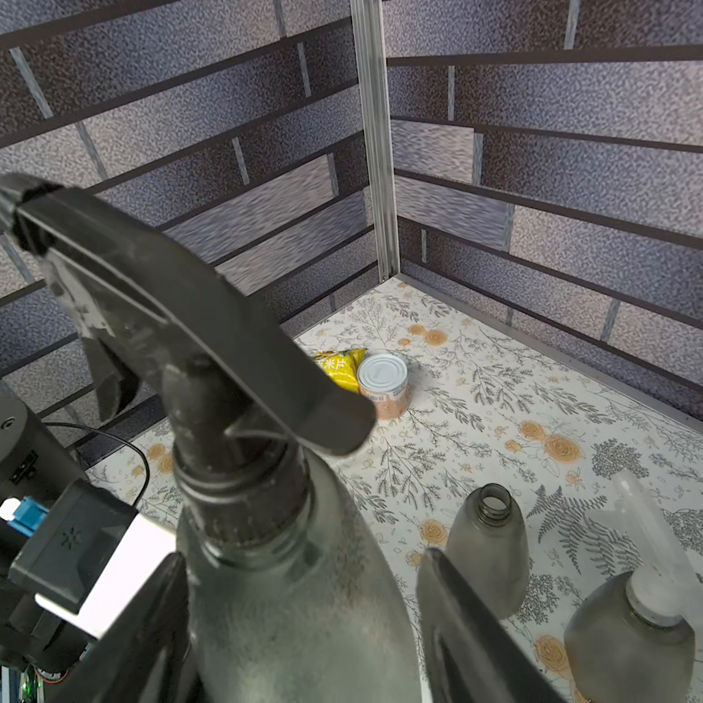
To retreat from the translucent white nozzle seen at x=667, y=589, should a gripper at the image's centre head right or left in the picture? left
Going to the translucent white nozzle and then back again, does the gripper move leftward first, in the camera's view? no
